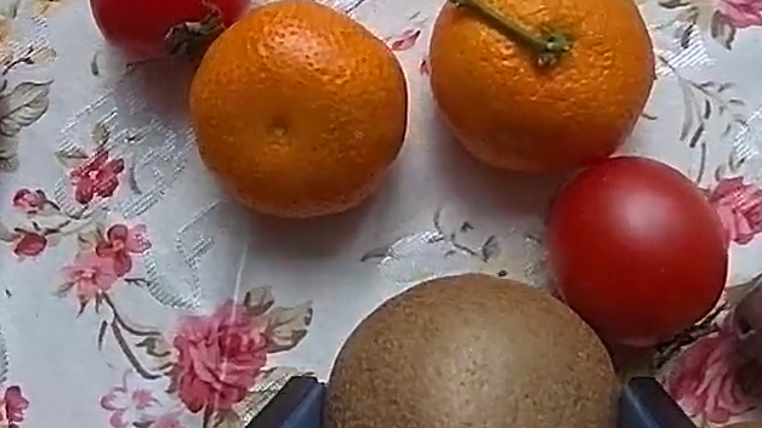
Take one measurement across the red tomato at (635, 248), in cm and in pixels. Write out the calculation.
True size ≈ 3.5 cm
Edge pixels: (568, 182), (702, 315)
Size in pixels = sqrt((702 - 568)^2 + (315 - 182)^2) = 189 px
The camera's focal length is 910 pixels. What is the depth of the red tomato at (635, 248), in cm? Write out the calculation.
Depth = focal length * true size / size in pixels = 910 * 3.5 / 189 = 16.9 cm
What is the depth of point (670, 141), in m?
0.187
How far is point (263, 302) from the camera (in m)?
0.176
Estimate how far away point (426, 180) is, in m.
0.182
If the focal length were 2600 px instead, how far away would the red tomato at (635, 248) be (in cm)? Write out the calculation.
Depth = focal length * true size / size in pixels = 2600 * 3.5 / 189 = 48.1 cm
